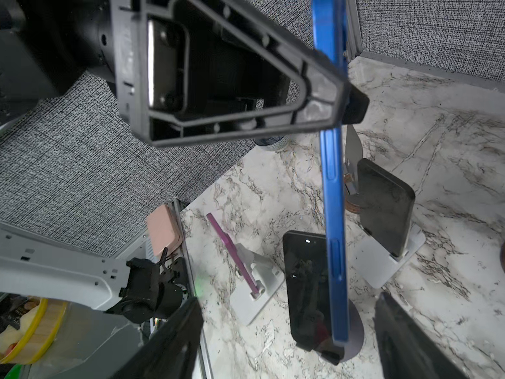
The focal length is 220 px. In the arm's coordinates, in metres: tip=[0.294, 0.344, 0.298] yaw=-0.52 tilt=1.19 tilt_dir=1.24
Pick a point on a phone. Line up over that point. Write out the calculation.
Phone: pixel (303, 245)
Spot straight below the gripper: (366, 352)
Offset right in the picture ≈ -0.028 m
Offset up in the picture ≈ 0.088 m
Picture right, in the arm's axes = (cos(yaw), sin(yaw)) = (cos(-0.52), sin(-0.52)) = (0.868, -0.497)
Picture up, in the arm's axes = (-sin(yaw), cos(yaw)) = (0.497, 0.868)
Move = offset right × picture right + offset up × picture up = -0.028 × (0.868, -0.497) + 0.088 × (0.497, 0.868) = (0.019, 0.090) m
New position = tip + move = (0.294, 0.344) + (0.019, 0.090) = (0.313, 0.434) m
Length of the move = √(0.019² + 0.090²) = 0.092 m
Lined up already (within 0.02 m)? 0.092 ≥ 0.02, so no
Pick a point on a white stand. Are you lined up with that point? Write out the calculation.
White stand: pixel (372, 261)
Spot straight below the gripper: (366, 352)
Offset right in the picture ≈ 0.038 m
Offset up in the picture ≈ 0.108 m
Picture right, in the arm's axes = (cos(yaw), sin(yaw)) = (cos(-0.52), sin(-0.52)) = (0.868, -0.497)
Picture up, in the arm's axes = (-sin(yaw), cos(yaw)) = (0.497, 0.868)
Move = offset right × picture right + offset up × picture up = 0.038 × (0.868, -0.497) + 0.108 × (0.497, 0.868) = (0.087, 0.075) m
New position = tip + move = (0.294, 0.344) + (0.087, 0.075) = (0.381, 0.419) m
Length of the move = √(0.087² + 0.075²) = 0.115 m
Lined up (within 0.02 m)? 0.115 ≥ 0.02, so no
